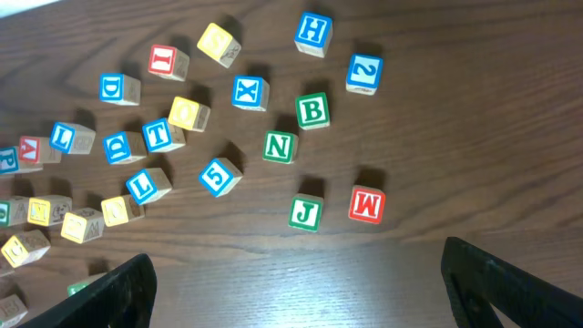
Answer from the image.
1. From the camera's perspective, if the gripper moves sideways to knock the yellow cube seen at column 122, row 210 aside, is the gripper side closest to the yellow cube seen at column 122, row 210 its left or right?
left
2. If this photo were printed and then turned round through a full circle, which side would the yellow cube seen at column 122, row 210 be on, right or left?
left
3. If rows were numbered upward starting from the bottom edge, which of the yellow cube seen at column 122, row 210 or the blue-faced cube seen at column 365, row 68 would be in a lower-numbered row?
the yellow cube
